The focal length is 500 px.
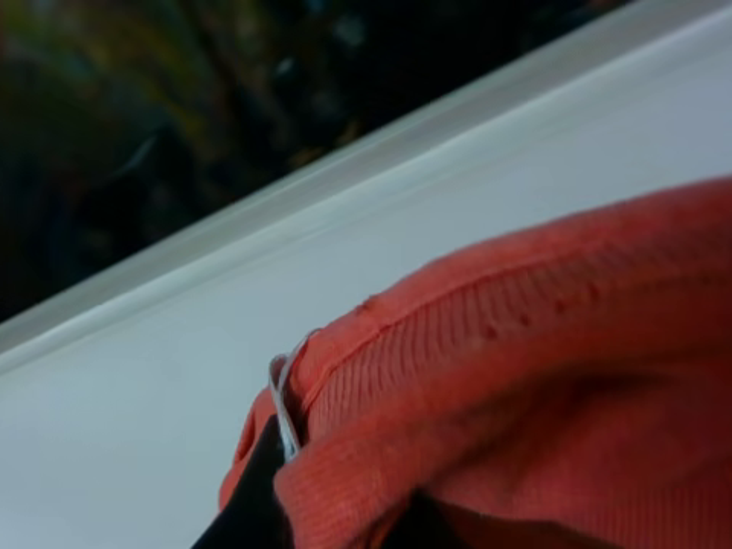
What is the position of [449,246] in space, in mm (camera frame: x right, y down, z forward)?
(47, -16, 287)

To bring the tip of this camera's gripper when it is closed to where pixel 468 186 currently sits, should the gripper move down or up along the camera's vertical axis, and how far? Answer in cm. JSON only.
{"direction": "up", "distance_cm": 8.2}

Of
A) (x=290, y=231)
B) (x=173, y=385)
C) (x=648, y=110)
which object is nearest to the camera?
(x=648, y=110)

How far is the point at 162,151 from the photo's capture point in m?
0.340

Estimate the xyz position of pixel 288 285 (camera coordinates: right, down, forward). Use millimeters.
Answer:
(-49, 7, 308)

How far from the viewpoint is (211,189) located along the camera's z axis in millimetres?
346

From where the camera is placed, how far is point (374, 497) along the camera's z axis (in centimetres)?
6.5

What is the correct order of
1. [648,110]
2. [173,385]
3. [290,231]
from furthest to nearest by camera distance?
[173,385] → [290,231] → [648,110]

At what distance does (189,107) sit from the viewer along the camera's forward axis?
326 millimetres

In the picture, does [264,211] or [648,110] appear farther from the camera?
[264,211]

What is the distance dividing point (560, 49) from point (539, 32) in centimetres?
2.5

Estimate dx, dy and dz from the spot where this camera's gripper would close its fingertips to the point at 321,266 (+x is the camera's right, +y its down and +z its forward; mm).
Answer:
(-20, -40, 206)

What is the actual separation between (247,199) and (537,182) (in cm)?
17.9

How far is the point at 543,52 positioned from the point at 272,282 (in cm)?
20.2

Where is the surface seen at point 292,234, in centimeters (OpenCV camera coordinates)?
(-4.5, -2.5, 29.8)

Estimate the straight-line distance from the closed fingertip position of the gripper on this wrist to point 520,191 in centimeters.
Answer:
21.3

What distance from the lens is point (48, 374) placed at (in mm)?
360

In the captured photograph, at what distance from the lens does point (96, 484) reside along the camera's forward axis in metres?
0.412

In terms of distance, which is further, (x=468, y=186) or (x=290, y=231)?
(x=290, y=231)

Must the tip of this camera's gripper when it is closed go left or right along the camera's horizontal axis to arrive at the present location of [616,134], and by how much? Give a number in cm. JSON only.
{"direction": "right", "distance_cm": 13.2}

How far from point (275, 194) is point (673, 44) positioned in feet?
0.722

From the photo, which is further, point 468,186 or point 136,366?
point 136,366

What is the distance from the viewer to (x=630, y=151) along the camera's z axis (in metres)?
0.258

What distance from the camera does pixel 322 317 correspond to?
0.316m

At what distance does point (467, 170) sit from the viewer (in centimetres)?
26.9

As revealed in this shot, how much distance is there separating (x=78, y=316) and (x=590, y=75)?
357mm
